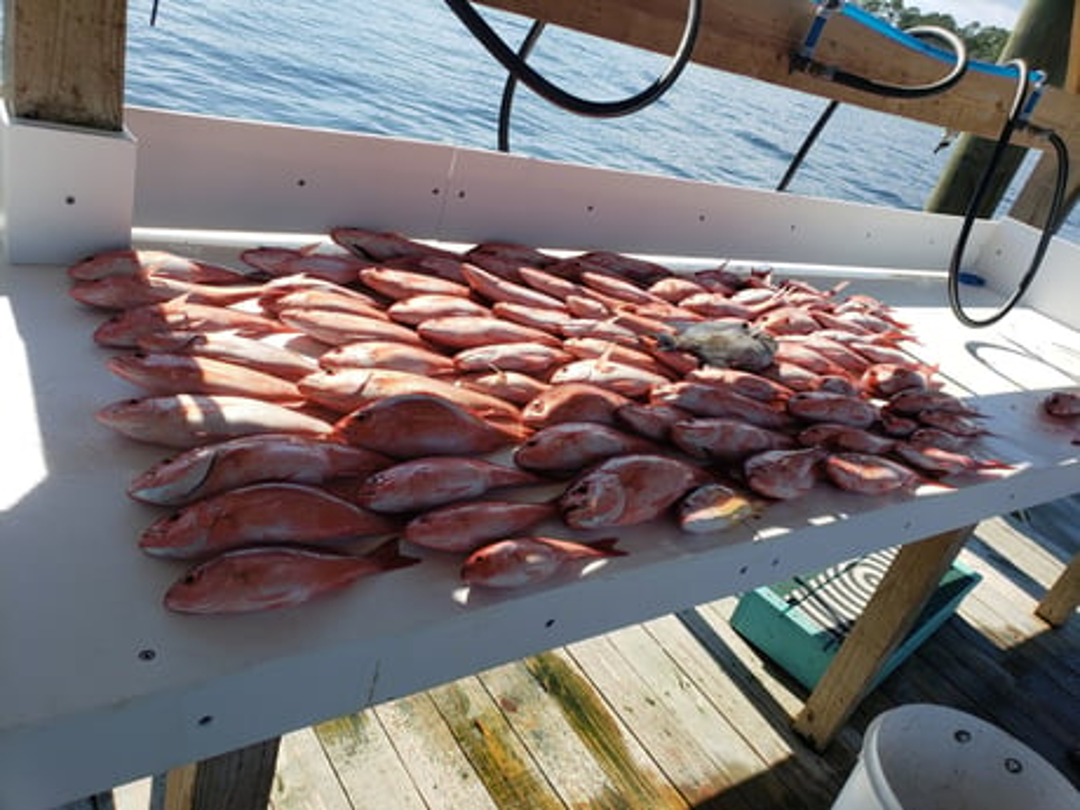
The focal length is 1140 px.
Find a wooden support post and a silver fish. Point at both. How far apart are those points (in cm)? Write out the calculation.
Wooden support post: at (876, 635), depth ≈ 248.1 cm
Silver fish: at (724, 343), depth ≈ 207.1 cm
Difference in the image plane ≈ 72.9 cm
Depth difference = 248.1 − 207.1 = 41.0 cm
Distance = √(difference in the image plane² + depth difference²) = √(72.9² + 41.0²) = 83.6 cm
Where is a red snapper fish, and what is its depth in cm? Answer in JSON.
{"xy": [250, 468], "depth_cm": 145.5}
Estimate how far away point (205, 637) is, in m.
1.320
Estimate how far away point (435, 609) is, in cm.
141.9
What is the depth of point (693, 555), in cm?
161.0
